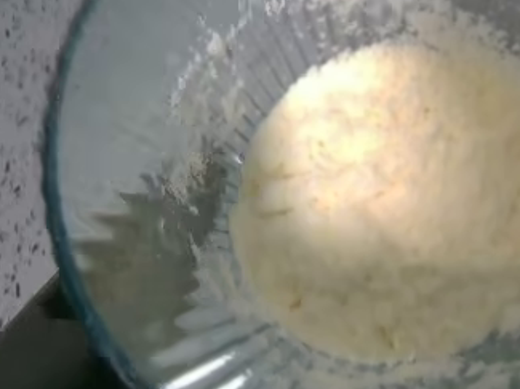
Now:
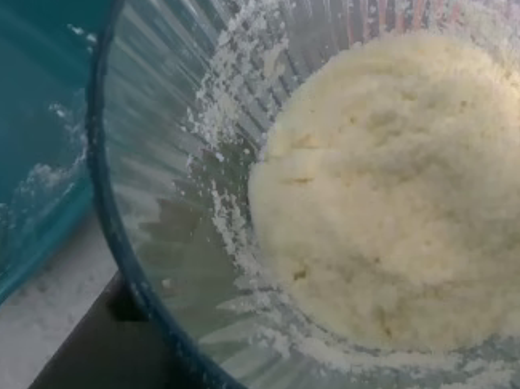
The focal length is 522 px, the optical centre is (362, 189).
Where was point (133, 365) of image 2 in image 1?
on the gripper
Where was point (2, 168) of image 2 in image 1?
out of view
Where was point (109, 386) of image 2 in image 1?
on the gripper
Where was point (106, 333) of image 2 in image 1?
on the gripper
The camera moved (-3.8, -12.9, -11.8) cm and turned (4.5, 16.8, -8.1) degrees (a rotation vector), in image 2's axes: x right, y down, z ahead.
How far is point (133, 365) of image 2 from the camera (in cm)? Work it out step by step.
In image 1: it moves with the camera, so can't triangulate
Estimated depth ≈ 7.6 cm
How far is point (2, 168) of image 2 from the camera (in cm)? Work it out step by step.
In image 1: out of view, so can't triangulate
Estimated depth ≈ 26.6 cm
